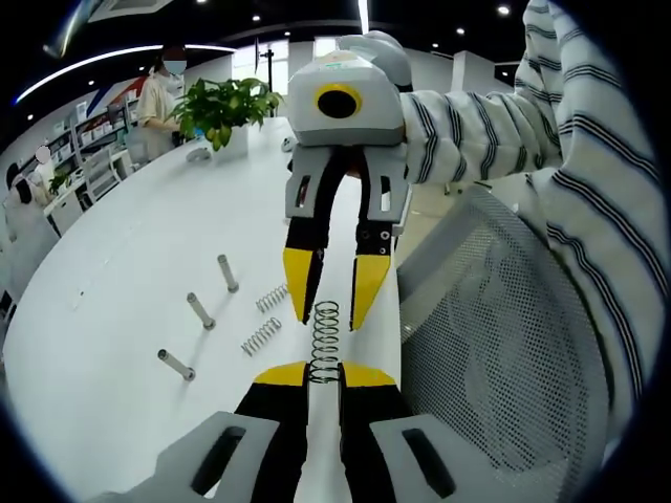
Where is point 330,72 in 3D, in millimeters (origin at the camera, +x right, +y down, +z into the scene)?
(0, -107, 92)

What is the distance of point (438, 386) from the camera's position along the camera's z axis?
0.647 feet

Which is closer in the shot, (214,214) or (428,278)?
(428,278)

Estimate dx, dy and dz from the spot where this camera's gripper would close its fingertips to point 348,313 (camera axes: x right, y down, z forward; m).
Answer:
(0.019, 0.006, 0.150)

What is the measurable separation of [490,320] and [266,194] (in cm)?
48.7

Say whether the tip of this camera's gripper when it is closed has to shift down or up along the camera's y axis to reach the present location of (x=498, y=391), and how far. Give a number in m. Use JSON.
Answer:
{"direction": "down", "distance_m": 0.060}

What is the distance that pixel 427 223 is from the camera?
6.440 ft

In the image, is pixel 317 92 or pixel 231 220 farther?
pixel 231 220

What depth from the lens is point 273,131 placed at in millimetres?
1080

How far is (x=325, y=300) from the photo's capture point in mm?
278

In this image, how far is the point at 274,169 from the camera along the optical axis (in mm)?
603

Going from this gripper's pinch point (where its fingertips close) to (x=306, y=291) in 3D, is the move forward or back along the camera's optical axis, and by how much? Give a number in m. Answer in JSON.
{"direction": "forward", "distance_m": 0.023}

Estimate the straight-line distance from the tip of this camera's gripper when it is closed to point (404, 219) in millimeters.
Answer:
99

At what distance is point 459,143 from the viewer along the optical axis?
183mm

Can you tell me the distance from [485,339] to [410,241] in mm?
1683

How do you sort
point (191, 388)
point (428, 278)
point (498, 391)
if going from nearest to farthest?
point (498, 391) → point (191, 388) → point (428, 278)

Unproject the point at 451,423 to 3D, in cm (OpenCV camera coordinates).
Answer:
(12.3, 16.6, 15.5)

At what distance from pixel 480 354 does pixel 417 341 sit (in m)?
0.101

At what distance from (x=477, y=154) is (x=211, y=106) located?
712 mm

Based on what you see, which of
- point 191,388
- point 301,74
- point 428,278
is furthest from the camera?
point 428,278

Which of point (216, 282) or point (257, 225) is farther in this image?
point (257, 225)

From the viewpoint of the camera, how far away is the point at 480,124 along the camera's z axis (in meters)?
0.168

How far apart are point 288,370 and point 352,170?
0.156 metres

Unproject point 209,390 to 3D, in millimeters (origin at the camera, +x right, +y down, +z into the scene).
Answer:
(-129, 138, 181)

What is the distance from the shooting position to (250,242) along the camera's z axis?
0.356m

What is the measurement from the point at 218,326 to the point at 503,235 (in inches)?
13.57

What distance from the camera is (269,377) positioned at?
0.276 feet
